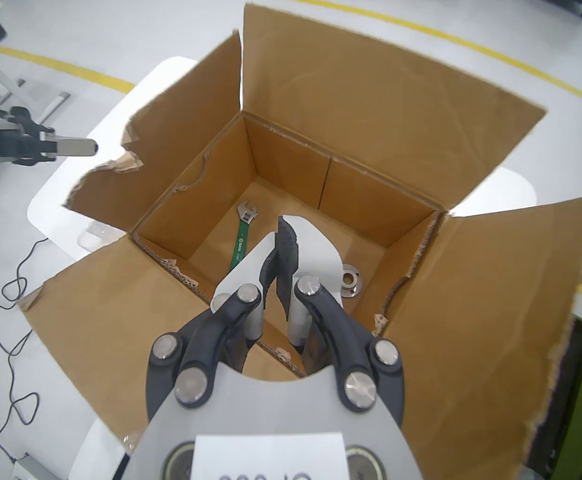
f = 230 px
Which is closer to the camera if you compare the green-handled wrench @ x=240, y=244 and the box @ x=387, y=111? the box
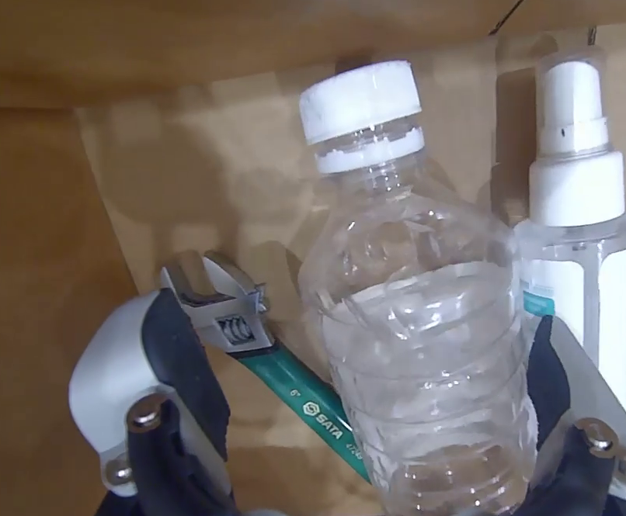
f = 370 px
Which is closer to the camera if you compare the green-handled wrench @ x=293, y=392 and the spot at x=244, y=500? the green-handled wrench @ x=293, y=392
